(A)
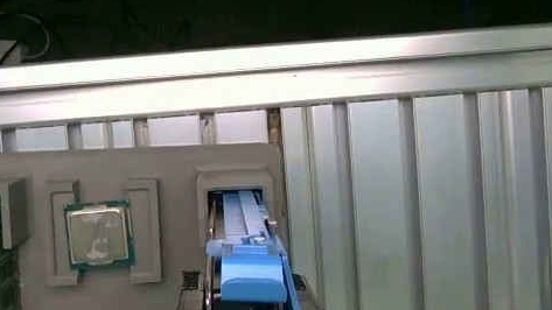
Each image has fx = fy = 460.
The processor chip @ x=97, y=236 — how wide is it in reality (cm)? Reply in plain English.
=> Close to 3.6 centimetres.
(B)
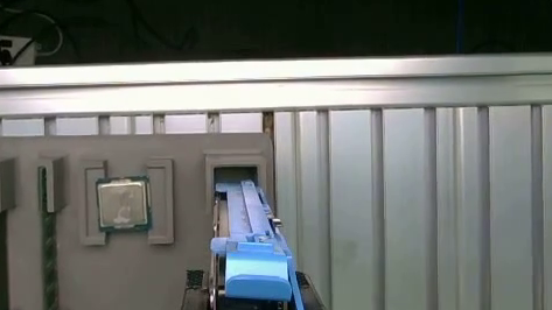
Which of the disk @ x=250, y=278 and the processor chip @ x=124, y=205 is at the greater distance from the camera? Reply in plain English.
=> That's the processor chip.
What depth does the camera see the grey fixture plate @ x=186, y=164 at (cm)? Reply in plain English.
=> Roughly 32.9 centimetres.
